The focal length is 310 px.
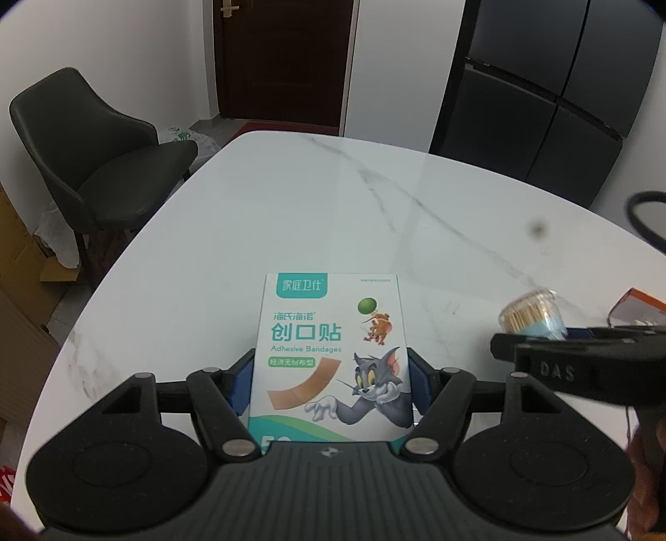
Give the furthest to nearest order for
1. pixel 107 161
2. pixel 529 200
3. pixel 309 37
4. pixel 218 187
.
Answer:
pixel 309 37, pixel 107 161, pixel 529 200, pixel 218 187

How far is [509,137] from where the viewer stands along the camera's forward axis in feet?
3.234

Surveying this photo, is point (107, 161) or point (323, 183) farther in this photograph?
point (107, 161)

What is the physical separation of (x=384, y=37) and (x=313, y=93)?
3.654 feet

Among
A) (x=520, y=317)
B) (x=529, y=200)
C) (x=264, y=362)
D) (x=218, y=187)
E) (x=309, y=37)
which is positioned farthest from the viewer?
(x=309, y=37)

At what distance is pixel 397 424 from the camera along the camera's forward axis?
4.49 inches

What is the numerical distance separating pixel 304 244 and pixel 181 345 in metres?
0.144

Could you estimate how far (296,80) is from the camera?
1.731 m

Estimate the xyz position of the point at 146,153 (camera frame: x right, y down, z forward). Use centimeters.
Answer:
(-66.0, -46.8, 89.3)

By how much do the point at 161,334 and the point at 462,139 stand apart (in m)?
1.230

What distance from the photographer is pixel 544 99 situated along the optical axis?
0.817 m

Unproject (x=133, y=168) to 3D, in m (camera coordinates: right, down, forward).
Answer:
(-0.661, -0.387, 0.828)

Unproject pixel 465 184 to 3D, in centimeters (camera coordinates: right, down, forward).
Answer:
(18.8, -14.2, 39.6)

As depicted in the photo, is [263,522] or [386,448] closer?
[263,522]

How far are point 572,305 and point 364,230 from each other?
254 millimetres

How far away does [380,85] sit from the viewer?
94.9cm

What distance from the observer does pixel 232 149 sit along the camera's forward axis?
39.7 cm

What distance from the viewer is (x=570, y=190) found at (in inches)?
41.89

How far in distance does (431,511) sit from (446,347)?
20.8 centimetres

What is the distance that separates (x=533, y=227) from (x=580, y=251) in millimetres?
90

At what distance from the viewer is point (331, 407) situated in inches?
4.63

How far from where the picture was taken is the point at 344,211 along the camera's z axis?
1.073 ft

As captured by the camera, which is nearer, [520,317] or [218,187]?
[520,317]
